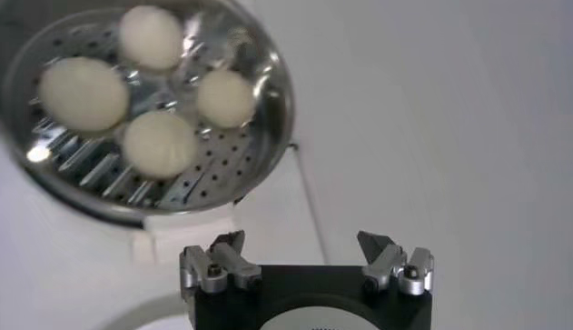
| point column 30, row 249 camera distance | 38.2 centimetres. |
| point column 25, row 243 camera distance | 38.2 centimetres. |
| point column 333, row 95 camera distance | 59.3 centimetres. |
